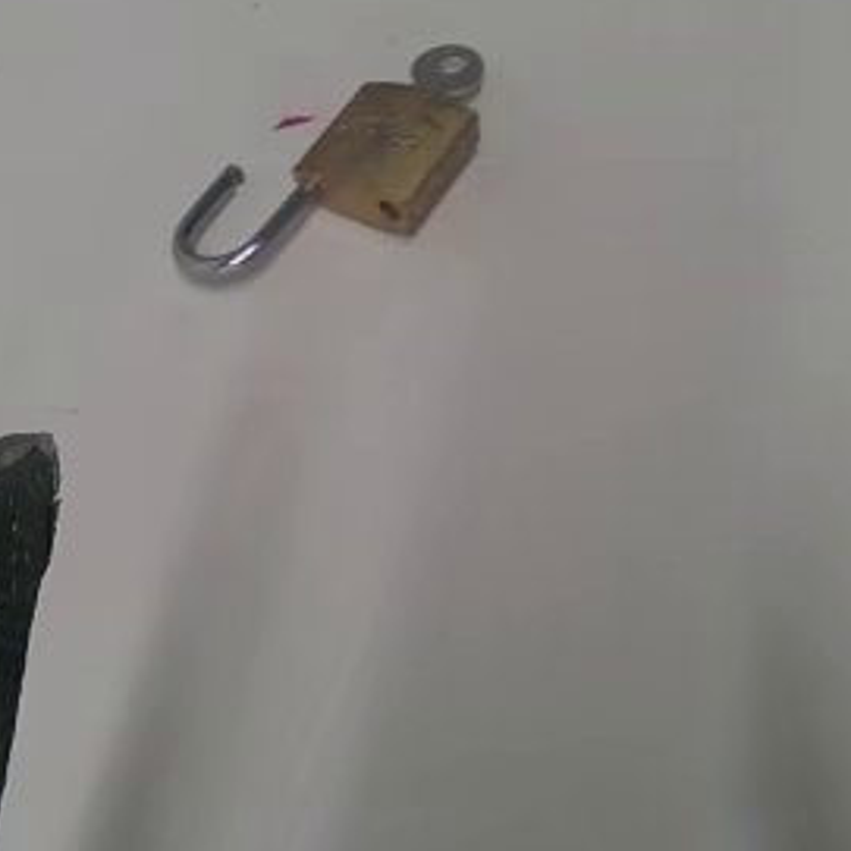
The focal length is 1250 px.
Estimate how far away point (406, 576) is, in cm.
16.4
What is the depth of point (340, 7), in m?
0.227
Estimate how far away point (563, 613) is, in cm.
15.7
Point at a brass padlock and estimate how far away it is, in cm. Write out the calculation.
Location: (384, 164)
Edge pixels: (189, 279), (471, 108)
Size in pixels = sqrt((471 - 189)^2 + (279 - 108)^2) = 330 px
Real size: about 5.3 cm
Distance = focal length * real size / size in pixels = 1250 * 5.3 / 330 = 20.1 cm
